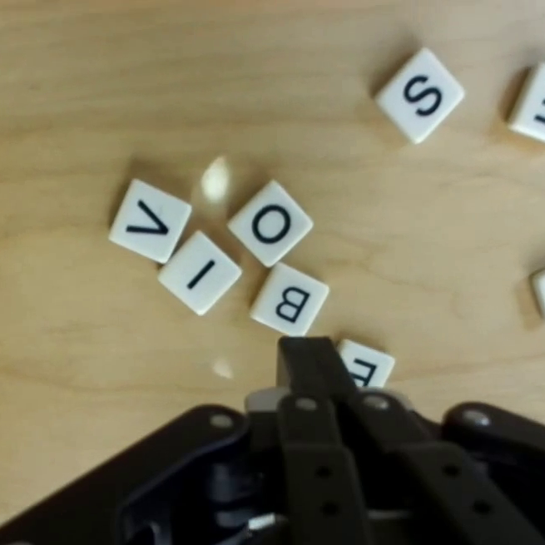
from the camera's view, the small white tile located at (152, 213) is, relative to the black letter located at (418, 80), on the left.
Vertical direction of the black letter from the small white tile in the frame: up
